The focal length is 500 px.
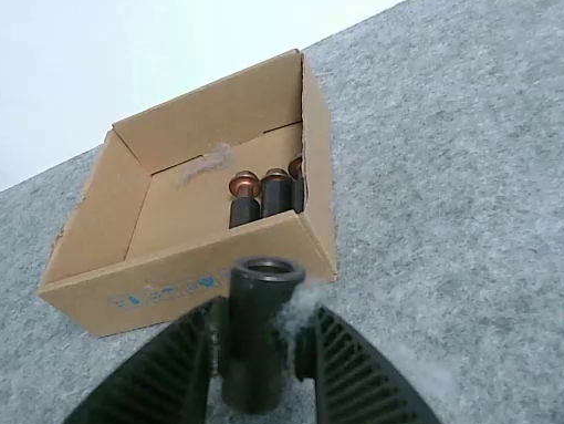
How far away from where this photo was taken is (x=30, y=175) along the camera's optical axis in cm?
49.7

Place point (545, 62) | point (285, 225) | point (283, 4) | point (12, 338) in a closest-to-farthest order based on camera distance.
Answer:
point (285, 225) → point (545, 62) → point (12, 338) → point (283, 4)

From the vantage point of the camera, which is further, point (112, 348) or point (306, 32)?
point (306, 32)

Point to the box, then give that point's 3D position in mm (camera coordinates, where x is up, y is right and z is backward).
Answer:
(181,278), at (-32, -48, -240)

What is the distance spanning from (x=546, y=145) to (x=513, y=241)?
0.058m

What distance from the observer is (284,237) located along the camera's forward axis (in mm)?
213

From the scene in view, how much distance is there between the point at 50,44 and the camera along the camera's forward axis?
0.413 m

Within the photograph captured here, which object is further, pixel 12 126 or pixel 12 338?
pixel 12 126

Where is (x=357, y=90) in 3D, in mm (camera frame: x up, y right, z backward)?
(83, 52, -341)

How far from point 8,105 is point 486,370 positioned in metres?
0.437

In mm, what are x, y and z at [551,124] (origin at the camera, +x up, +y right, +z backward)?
(42, 131, -242)

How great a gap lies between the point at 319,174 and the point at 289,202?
2.6 cm

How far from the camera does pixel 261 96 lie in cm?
34.4

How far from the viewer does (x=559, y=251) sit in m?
0.197

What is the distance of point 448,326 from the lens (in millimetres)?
196

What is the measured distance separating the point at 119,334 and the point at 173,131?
0.494ft

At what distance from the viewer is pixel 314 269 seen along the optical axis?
0.229m

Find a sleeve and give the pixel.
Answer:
(254,334)

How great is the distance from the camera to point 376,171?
10.85 inches
